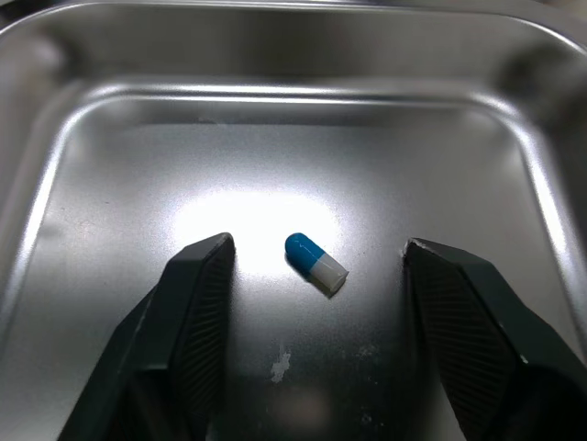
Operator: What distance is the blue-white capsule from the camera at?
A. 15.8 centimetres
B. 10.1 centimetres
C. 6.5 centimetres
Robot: B
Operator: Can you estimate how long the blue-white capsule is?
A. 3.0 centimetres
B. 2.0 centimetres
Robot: B
